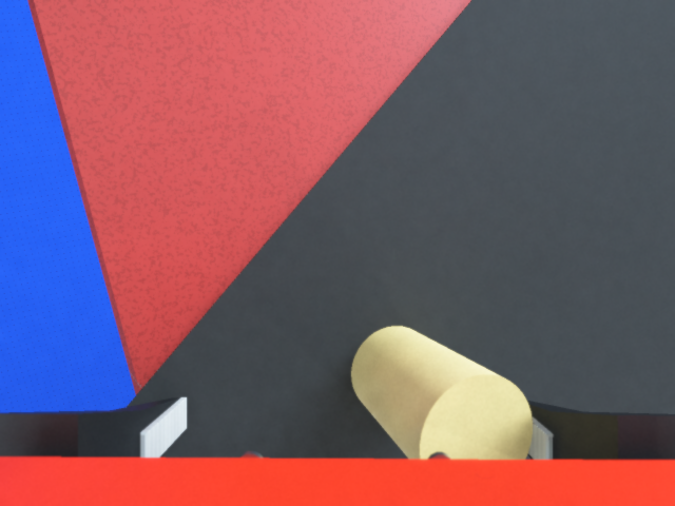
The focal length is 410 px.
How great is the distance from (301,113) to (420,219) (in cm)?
5.8

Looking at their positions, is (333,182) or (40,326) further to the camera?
(40,326)

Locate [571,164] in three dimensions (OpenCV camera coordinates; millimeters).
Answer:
(98, -37, 173)

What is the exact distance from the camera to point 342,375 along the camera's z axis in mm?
150

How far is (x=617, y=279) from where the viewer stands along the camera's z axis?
0.604 feet

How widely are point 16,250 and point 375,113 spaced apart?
884 mm

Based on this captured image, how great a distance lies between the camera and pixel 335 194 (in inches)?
5.69

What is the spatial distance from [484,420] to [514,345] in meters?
0.074

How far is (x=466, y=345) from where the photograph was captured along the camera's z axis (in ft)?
0.537

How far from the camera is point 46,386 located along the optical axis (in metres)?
0.806

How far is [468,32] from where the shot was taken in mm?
155

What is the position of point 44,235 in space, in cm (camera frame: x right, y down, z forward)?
(-56.0, -3.3, 78.9)

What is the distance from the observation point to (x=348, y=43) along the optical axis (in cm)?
14.4

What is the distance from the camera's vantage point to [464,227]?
16.0 centimetres

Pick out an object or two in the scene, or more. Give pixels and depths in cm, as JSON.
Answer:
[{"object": "cylinder", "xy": [439, 400], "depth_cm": 10.1}]

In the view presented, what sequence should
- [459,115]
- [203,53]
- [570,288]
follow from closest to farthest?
[203,53]
[459,115]
[570,288]

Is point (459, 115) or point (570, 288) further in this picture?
point (570, 288)

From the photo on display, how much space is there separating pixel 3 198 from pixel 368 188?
2.910 feet
